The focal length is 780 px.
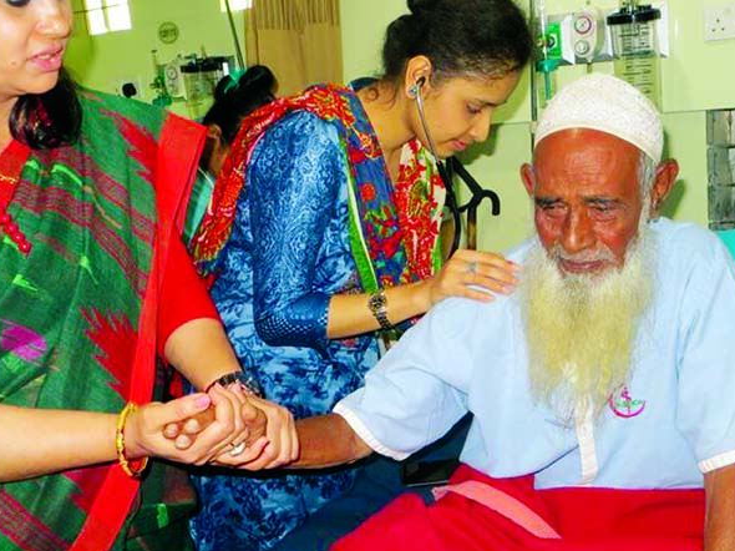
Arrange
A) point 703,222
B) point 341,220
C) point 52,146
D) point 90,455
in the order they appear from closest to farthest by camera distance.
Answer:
point 90,455
point 52,146
point 341,220
point 703,222

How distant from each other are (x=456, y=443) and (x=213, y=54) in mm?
2821

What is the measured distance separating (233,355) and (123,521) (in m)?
0.31

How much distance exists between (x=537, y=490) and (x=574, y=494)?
0.28ft

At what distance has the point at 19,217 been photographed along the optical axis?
1.19 m

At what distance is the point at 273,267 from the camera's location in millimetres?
1501

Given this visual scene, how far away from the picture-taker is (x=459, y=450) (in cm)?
202

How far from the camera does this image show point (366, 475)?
6.10 feet

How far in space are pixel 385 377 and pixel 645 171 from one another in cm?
57

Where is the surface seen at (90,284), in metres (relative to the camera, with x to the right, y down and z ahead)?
(-0.43, 0.01, 1.26)

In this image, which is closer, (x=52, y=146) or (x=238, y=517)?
(x=52, y=146)

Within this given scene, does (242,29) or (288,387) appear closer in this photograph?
(288,387)

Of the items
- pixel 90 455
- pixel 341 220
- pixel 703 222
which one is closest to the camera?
pixel 90 455

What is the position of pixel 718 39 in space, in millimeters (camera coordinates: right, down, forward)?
(1171, -788, 2532)

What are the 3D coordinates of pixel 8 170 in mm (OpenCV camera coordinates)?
(-543, -160, 1212)

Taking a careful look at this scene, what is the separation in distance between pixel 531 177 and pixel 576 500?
1.82 ft

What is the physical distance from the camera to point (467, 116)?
166 cm

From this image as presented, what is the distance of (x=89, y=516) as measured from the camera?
125 centimetres

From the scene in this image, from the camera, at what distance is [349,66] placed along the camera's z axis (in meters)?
3.41

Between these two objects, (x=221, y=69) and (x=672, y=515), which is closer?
(x=672, y=515)

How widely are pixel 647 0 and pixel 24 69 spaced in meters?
2.20

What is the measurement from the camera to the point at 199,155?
145 cm

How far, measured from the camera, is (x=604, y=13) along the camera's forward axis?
271 cm
